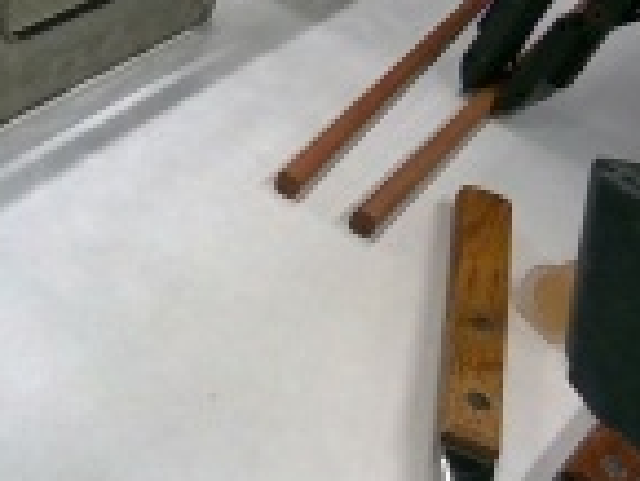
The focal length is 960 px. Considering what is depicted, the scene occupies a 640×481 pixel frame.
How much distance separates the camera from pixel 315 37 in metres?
0.353

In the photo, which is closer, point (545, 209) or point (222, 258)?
point (222, 258)

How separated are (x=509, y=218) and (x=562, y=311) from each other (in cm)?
3.4

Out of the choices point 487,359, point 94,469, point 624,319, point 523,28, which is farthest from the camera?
point 523,28

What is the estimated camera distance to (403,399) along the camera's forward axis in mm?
238

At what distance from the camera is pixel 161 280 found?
0.238 meters

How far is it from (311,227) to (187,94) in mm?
63

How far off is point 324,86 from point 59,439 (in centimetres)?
17.4

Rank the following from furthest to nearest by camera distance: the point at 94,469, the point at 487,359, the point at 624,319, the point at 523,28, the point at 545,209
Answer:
the point at 523,28 > the point at 545,209 > the point at 487,359 > the point at 94,469 > the point at 624,319

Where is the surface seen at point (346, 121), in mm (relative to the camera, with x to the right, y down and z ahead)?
(7, -38, 308)

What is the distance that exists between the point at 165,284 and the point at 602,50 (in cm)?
25.5

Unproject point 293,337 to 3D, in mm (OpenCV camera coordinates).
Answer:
(-7, 23, 240)

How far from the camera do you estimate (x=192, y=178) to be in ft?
0.887

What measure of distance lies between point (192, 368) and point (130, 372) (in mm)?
15

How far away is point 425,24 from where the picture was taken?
388mm

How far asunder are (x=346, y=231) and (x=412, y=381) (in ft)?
0.169

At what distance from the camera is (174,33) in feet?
1.034

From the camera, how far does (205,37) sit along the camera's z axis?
0.328m

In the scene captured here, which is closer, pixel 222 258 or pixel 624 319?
pixel 624 319

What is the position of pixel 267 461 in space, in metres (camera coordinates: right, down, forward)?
(-0.012, 0.047, 0.211)

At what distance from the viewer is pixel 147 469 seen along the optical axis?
0.198 meters

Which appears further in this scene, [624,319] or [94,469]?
[94,469]

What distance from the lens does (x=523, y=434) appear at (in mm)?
242
